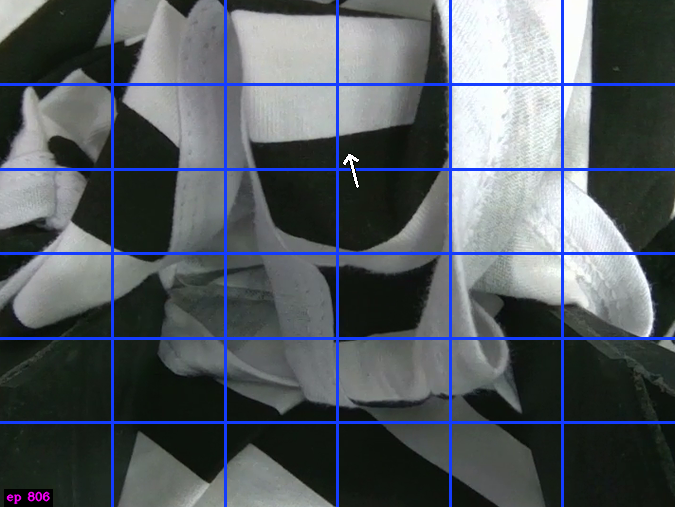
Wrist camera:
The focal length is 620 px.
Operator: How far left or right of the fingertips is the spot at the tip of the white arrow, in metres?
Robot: Right by 0.003 meters.
